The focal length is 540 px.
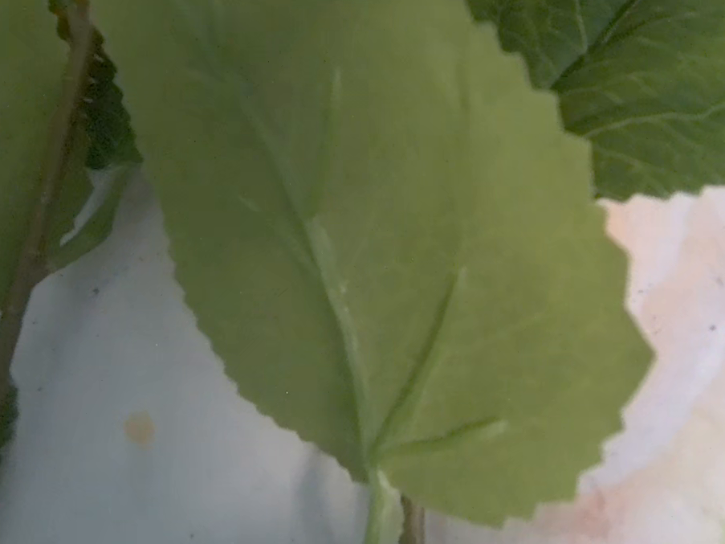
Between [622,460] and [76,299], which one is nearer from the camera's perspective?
[622,460]

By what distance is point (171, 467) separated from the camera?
10.6 centimetres

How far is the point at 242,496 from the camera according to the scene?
102 millimetres

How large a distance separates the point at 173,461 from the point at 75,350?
1.20 inches

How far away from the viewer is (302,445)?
0.102 metres

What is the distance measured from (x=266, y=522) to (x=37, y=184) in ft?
0.241

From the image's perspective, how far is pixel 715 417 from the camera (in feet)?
0.291

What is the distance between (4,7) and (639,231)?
115 mm

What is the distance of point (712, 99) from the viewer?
0.084m

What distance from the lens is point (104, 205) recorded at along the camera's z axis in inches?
4.59

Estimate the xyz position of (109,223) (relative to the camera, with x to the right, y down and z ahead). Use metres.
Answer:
(-0.052, -0.009, 0.117)

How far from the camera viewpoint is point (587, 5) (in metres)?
0.097

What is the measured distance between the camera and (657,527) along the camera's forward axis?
87 mm

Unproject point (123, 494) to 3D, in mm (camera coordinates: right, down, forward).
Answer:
(-46, 41, 107)

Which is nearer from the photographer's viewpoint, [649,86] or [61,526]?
[649,86]

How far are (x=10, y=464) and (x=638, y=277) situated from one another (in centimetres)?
12.8

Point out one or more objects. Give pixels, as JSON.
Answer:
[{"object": "broad serrated leaf", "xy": [358, 200]}]

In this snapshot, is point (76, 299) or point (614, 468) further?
point (76, 299)
